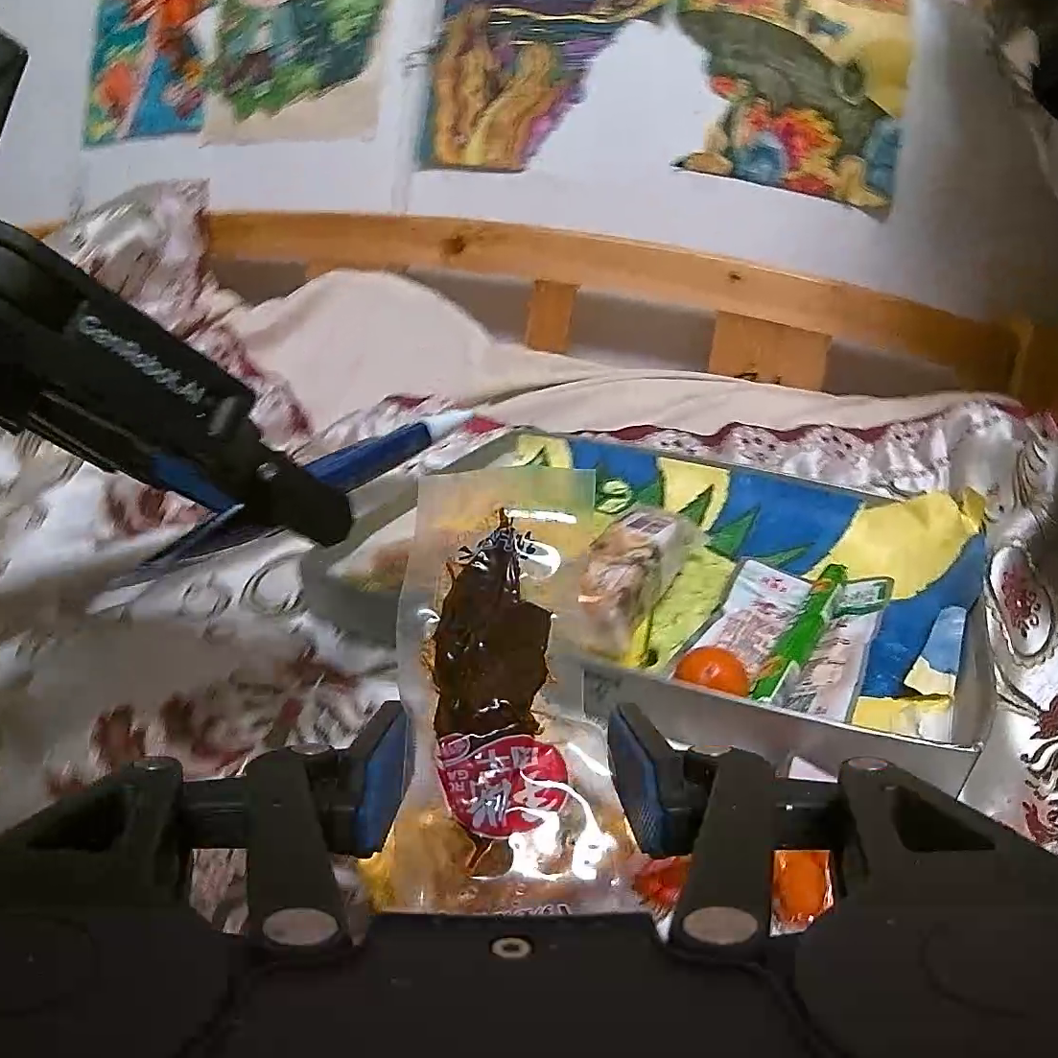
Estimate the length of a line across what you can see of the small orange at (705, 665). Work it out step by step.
Real span ~ 2.9 cm
Endpoints: (682, 659), (747, 677)
Apparent span = sqrt((747 - 682)**2 + (677 - 659)**2) = 67 px
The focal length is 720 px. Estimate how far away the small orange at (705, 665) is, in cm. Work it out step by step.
Distance = focal length * real span / apparent span = 720 * 2.9 / 67 = 31.2 cm
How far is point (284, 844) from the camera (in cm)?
6.9
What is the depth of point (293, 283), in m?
0.76
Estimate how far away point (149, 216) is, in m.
0.61
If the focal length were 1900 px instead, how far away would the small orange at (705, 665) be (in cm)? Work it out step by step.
Distance = focal length * real span / apparent span = 1900 * 2.9 / 67 = 82.2 cm
